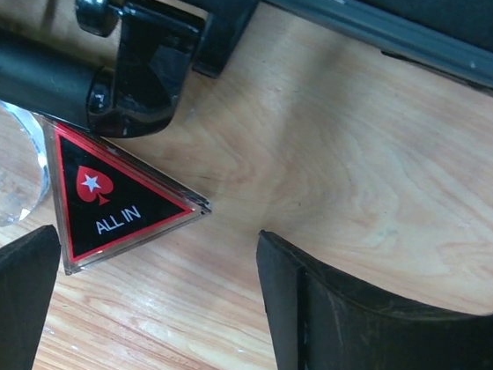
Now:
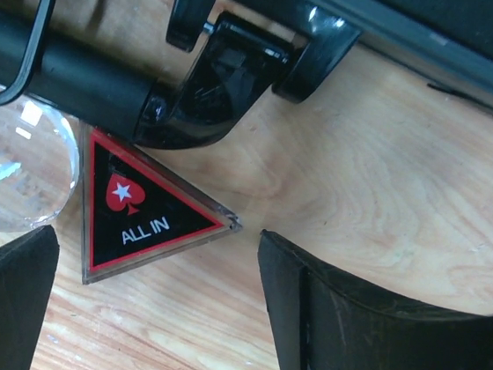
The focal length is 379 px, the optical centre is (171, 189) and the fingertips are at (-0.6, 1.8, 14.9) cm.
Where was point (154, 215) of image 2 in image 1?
[124, 204]
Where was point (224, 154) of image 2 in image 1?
[187, 139]
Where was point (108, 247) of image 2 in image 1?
[85, 238]
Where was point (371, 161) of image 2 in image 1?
[339, 137]
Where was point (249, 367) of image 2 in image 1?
[241, 355]
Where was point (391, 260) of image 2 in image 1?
[374, 240]
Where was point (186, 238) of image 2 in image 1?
[158, 225]
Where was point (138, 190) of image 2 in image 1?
[106, 180]
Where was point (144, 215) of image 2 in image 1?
[115, 204]
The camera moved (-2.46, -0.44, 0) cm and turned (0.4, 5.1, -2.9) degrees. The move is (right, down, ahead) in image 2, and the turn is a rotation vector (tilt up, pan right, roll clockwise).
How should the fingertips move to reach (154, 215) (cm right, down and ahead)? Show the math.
Match in image 1: (124, 204)
Lens distortion: small
With the camera's turn undone = (124, 204) rotated by (-0.4, -5.1, 2.9) degrees = (88, 204)
Shift in x = 88 - 154 = -66 px
Pixels from centre = 88 - 171 = -83 px
Depth = (focal length · move right - pixels from centre · move ahead) / shift = (379 · (-2.46) - (-83) · 0) / (-66) = (-932.34 - 0) / (-66) = -932.34 / (-66) = 14.1 cm
Right of the camera = (x - centre x) · depth / focal length = (154 - 171) · 14.1 / 379 = -0.6 cm
Down from the camera = (y - centre y) · depth / focal length = (215 - 189) · 14.1 / 379 = 1.0 cm
From the fingertips = (right, down, depth) - fingertips = (-0.6, 1.0, 14.1) - (-0.6, 1.8, 14.9) = (0.0, -0.8, -0.8) cm
Between the fingers? maybe
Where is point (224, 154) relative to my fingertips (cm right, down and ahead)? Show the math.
Match in image 1: (187, 139)
Lens distortion: small
With the camera's turn undone = (187, 139) rotated by (-0.4, -5.1, 2.9) degrees = (156, 142)
Shift in x = 156 - 224 = -68 px
Pixels from centre = 156 - 171 = -15 px
Depth = (focal length · move right - pixels from centre · move ahead) / shift = (379 · (-2.46) - (-15) · 0) / (-68) = (-932.34 - 0) / (-68) = -932.34 / (-68) = 13.7 cm
Right of the camera = (x - centre x) · depth / focal length = (224 - 171) · 13.7 / 379 = 1.9 cm
Down from the camera = (y - centre y) · depth / focal length = (154 - 189) · 13.7 / 379 = -1.3 cm
From the fingertips = (right, down, depth) - fingertips = (1.9, -1.3, 13.7) - (-0.6, 1.8, 14.9) = (2.5, -3.1, -1.2) cm
Between the fingers? no
